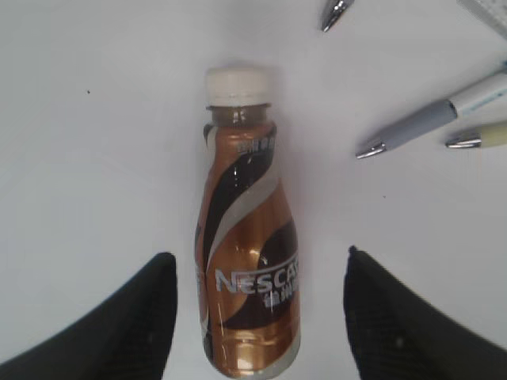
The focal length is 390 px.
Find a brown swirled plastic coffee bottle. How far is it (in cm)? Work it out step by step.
Position in the image: (245, 235)
Opposite edges: (197, 225), (293, 222)
Size in the image = √((293 − 197)² + (225 − 222)²) = 96 px
True size ≈ 5.1 cm
Distance = focal length × true size / size in the image = 390 × 5.1 / 96 = 20.7 cm
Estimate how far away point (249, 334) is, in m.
0.203
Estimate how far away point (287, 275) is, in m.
0.203
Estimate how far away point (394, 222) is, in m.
0.241
